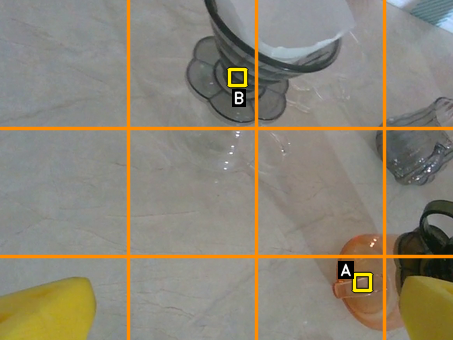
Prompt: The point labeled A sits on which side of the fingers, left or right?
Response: right

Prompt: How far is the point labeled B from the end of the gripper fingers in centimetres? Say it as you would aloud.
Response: eighteen centimetres

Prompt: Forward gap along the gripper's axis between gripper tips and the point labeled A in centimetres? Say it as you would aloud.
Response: fourteen centimetres

